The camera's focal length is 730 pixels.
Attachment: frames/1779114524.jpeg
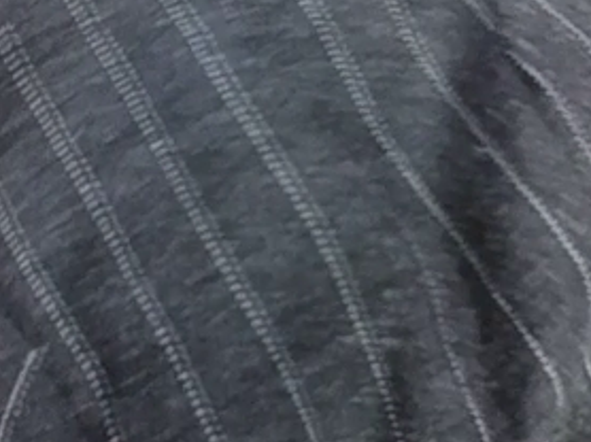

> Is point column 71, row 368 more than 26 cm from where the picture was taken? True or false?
false
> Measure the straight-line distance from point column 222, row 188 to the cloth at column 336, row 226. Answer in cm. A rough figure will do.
2 cm
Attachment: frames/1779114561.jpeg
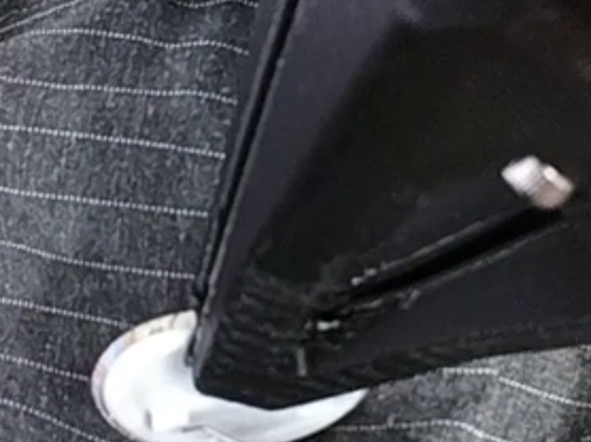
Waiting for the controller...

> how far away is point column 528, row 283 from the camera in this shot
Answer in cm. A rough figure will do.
8 cm
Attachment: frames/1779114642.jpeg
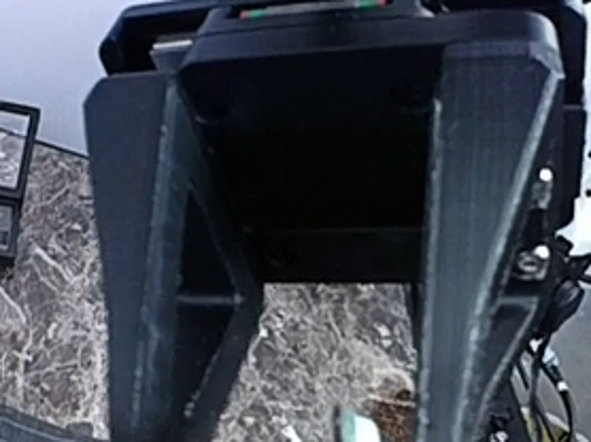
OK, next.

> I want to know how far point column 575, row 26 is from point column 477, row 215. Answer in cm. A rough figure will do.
5 cm
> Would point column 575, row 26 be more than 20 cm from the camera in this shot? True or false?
false
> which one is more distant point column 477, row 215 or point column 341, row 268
point column 341, row 268
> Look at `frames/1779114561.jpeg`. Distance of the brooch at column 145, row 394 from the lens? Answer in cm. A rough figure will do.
11 cm
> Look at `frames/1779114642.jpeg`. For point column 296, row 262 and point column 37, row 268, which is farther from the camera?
point column 37, row 268
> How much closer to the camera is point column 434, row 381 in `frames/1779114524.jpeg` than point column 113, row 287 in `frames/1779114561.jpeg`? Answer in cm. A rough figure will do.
3 cm
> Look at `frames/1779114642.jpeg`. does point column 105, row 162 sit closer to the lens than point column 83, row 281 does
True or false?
true
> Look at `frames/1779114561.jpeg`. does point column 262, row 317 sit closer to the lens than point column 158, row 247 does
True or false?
true
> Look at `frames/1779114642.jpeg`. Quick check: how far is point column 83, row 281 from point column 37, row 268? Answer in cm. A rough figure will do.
3 cm
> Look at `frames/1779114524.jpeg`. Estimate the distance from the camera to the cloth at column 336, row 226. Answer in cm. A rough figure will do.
11 cm
